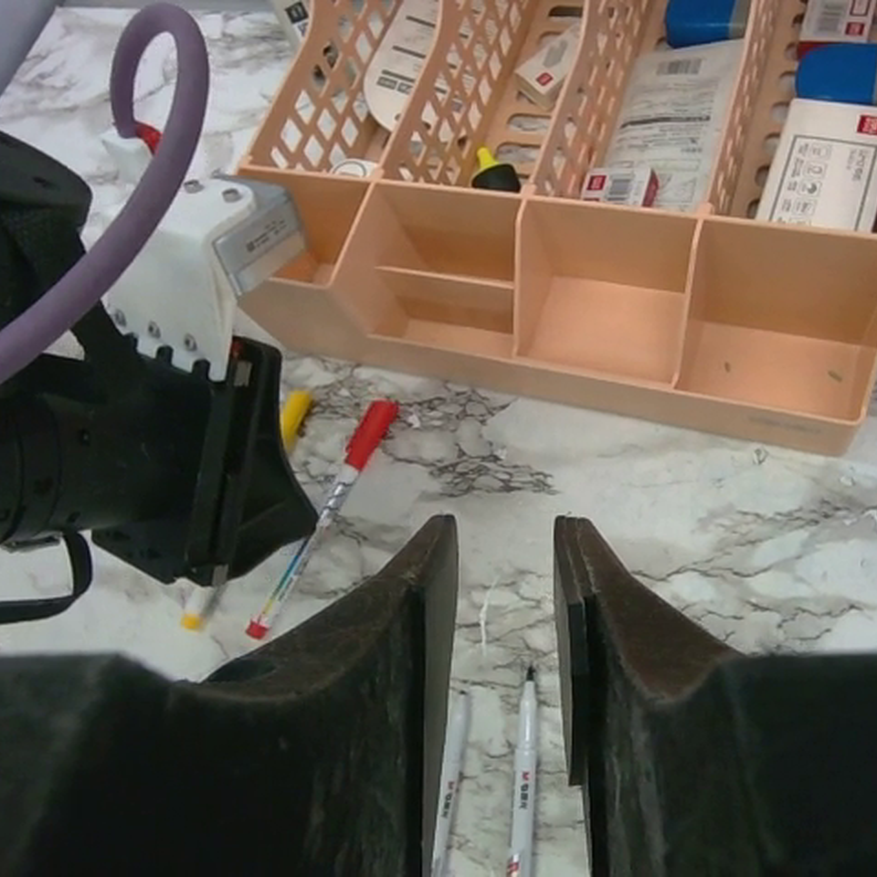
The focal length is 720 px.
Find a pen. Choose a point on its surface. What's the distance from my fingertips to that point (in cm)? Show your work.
Where the fingertips would meet: pixel (505, 530), depth: about 14.9 cm
Pen: pixel (382, 412), depth: about 39.5 cm
Forward = object depth - fingertip depth = 39.5 - 14.9 = 24.6 cm
Right of the fingertips: about -7.9 cm
Down from the fingertips: about -3.5 cm
Distance = sqrt(forward^2 + right^2 + down^2) = sqrt(24.6^2 + (-7.9)^2 + (-3.5)^2) = 26.1 cm
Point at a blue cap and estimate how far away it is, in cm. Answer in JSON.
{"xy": [837, 72], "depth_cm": 39.2}
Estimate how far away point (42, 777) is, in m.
0.031
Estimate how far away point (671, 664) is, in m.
0.074
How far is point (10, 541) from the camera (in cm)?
21.8
